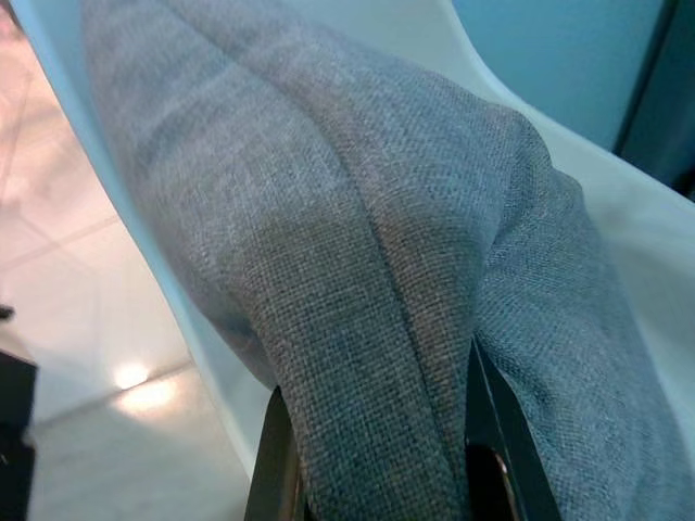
Relative to the camera, the point at [113, 282] sits at a depth of 96.9 centimeters.
The estimated distance from the point at [113, 282] to the point at [213, 204] is 101.2 centimeters.
Of the point at [258, 143] and the point at [257, 290], the more distant from the viewpoint is the point at [258, 143].
In the real scene, the point at [258, 143] and the point at [485, 448] are separated by 7.1 centimeters, point to point.
The real-world distance between the point at [257, 290] and the point at [401, 262] is approximately 2.3 centimeters.
The distance from the camera to the point at [485, 448] comes out to 6.1 centimeters.
The depth at the point at [401, 262] is 7.0 centimeters.
Relative to the camera, the point at [572, 442] sits at a depth of 8.9 centimeters.
